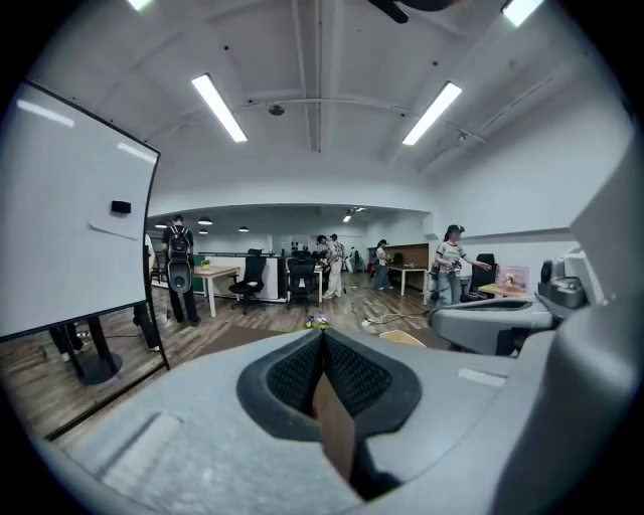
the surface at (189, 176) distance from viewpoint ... 2.83 m
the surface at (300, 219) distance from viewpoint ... 5.36 m
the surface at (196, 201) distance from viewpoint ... 2.92 m
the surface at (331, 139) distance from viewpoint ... 2.61 m
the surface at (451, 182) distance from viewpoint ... 2.37 m
